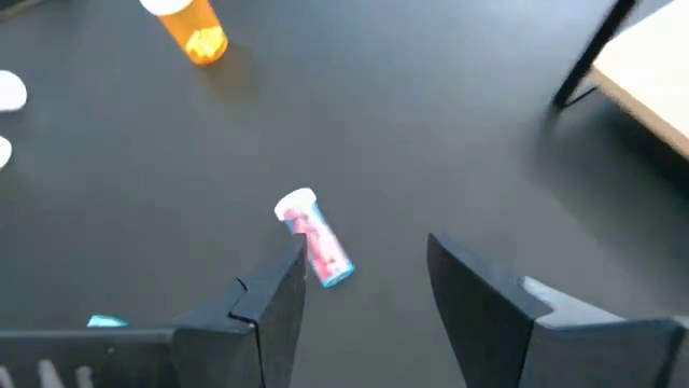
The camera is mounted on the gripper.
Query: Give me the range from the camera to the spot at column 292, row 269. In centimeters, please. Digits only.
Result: 8.2
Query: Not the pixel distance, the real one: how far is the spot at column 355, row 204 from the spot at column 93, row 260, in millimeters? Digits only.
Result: 202
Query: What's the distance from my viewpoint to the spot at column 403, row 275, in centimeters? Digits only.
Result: 22.7
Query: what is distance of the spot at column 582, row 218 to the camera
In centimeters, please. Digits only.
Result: 22.5
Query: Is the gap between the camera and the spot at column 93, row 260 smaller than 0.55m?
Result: yes
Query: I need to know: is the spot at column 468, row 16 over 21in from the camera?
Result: no
